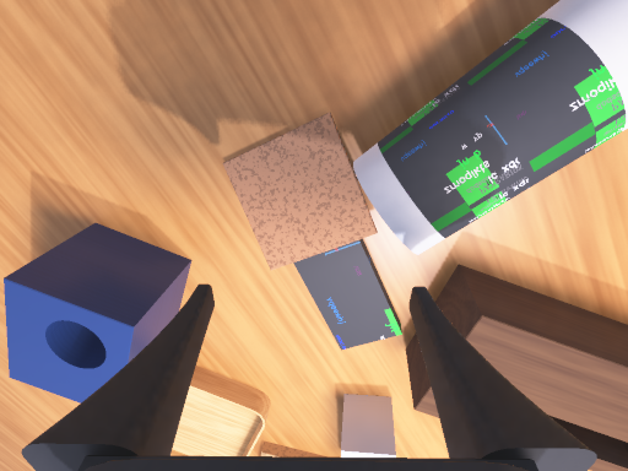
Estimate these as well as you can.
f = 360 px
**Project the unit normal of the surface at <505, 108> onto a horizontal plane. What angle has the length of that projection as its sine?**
~29 deg

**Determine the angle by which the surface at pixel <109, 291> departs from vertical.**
~0 deg

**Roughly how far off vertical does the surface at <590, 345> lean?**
~0 deg

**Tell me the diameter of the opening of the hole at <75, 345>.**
~0.036 m

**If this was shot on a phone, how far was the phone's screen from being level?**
~27 deg

